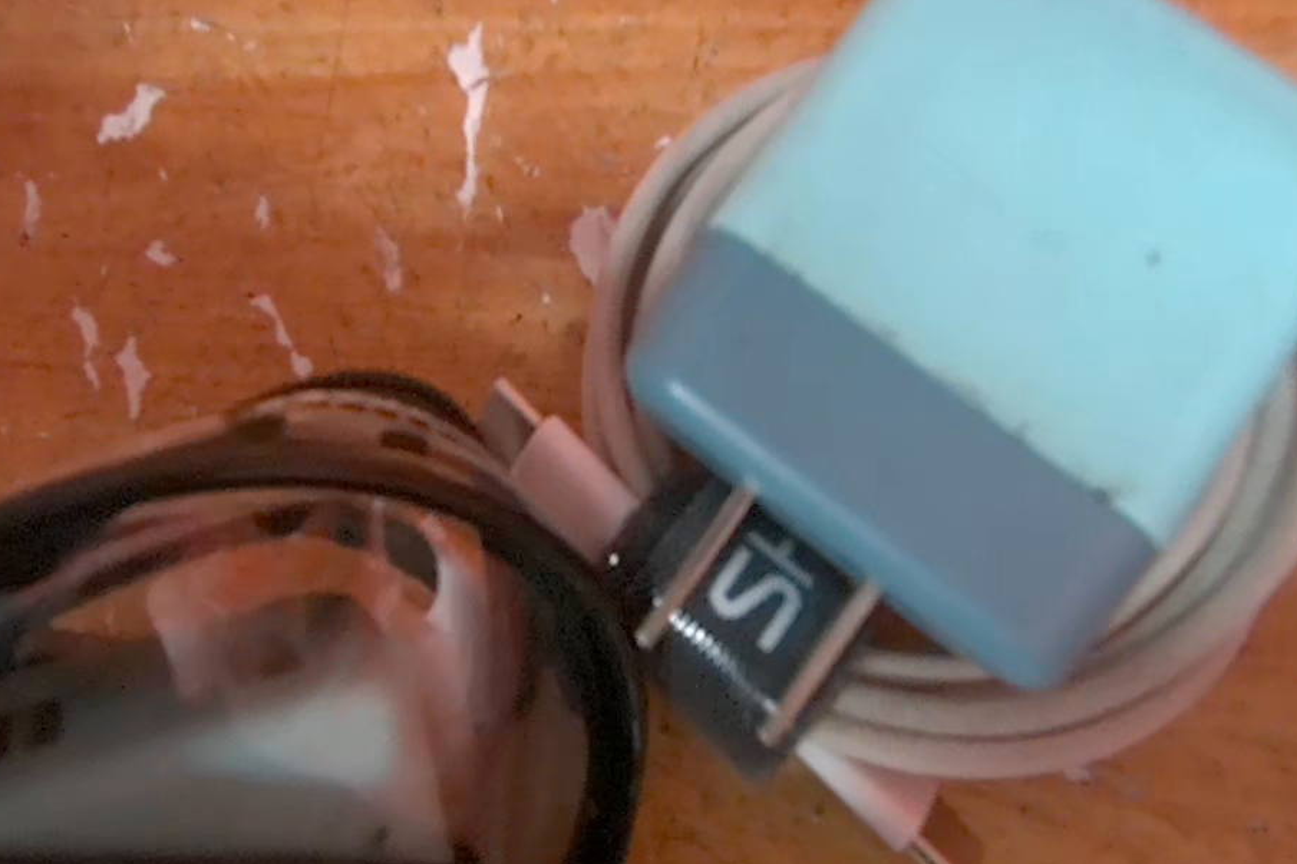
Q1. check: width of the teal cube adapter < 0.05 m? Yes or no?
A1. yes

